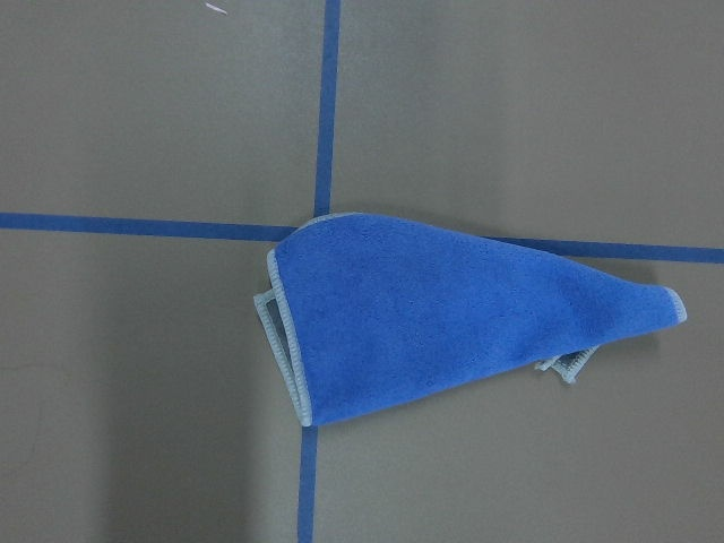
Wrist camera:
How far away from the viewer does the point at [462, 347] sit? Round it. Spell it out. thirteen inches
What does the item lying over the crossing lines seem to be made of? Soft fabric, perhaps microfibre
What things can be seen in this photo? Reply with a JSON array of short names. ["cloth", "blue lines", "grey surface"]
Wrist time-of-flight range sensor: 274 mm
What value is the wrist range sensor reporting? The wrist range sensor is reporting 274 mm.
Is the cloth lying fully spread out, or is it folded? The cloth is folded over on itself.
